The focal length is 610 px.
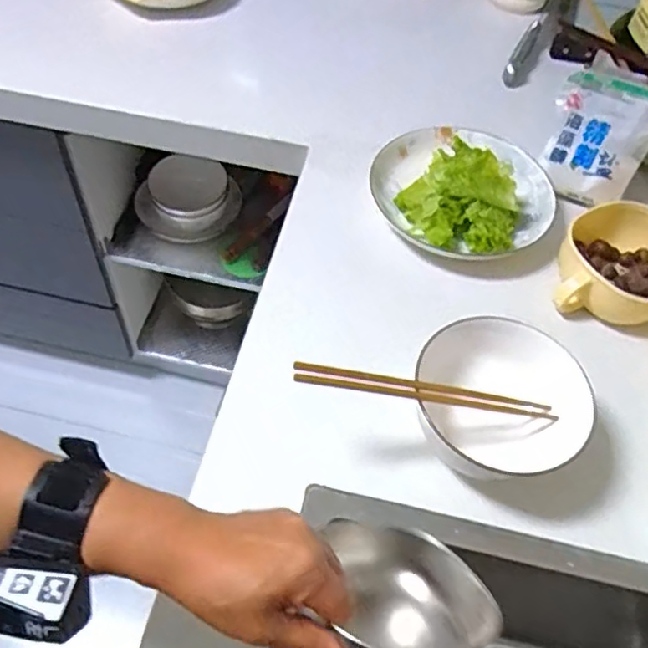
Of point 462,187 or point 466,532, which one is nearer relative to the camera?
point 466,532

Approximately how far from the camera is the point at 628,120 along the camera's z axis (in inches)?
25.99

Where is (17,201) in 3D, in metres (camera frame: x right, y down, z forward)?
(-0.501, -0.199, 0.982)

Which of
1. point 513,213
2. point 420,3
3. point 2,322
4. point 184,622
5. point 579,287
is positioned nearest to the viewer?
point 184,622

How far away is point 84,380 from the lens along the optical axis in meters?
1.414

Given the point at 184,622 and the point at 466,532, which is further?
the point at 466,532

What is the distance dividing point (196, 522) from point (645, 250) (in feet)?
1.840

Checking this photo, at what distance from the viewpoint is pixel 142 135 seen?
817 mm

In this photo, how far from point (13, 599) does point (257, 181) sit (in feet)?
2.928

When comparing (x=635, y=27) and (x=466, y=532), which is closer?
(x=466, y=532)

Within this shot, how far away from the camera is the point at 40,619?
0.268 m

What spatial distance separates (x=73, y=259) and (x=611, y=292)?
0.881 meters

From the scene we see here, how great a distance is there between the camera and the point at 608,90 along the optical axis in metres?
0.654

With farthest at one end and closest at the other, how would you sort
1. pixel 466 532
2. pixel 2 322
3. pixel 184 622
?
pixel 2 322 → pixel 466 532 → pixel 184 622

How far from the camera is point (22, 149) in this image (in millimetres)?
864

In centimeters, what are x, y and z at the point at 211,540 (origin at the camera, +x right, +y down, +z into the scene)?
(-6.1, 11.6, 31.7)

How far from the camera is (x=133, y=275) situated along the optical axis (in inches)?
44.63

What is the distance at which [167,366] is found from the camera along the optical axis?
1.339 m

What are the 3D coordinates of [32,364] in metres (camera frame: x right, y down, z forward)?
(-0.688, 0.096, 1.396)

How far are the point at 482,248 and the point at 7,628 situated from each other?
528mm

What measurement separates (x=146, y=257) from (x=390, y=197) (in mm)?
556

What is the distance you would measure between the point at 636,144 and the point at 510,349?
0.298m

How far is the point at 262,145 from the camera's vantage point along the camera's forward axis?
2.514 ft
